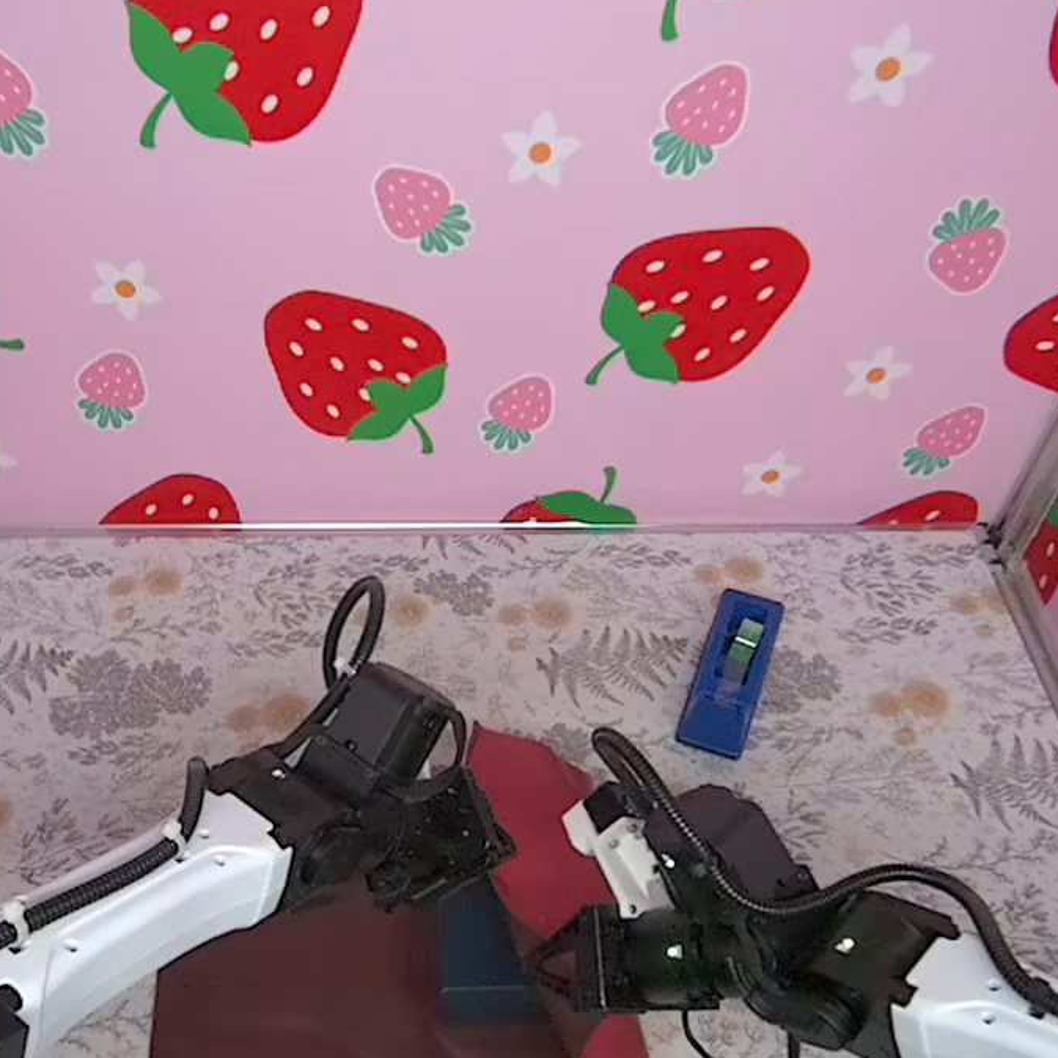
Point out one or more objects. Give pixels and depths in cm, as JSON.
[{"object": "blue tape dispenser", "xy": [722, 698], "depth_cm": 102.0}]
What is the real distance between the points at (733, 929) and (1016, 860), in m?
0.504
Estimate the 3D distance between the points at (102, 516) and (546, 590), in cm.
49.3
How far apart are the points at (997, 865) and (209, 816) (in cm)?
73.3
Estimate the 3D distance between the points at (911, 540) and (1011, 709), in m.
0.233
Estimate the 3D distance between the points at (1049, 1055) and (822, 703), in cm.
60.8
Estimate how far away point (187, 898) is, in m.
0.551
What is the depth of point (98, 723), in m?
1.081
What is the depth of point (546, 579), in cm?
120.8
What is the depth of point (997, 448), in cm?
120.8
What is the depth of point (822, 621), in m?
1.170
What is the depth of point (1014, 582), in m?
1.269
